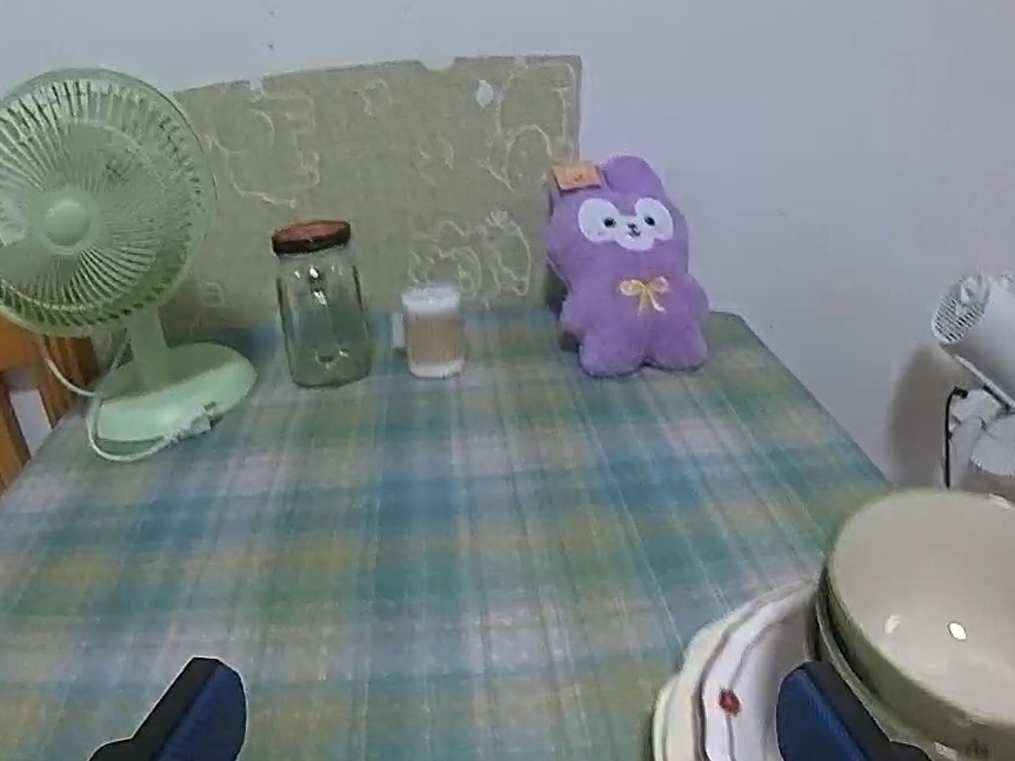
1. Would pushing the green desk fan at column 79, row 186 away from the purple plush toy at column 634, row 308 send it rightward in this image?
no
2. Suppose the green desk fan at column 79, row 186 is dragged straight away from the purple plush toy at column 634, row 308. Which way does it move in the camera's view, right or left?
left
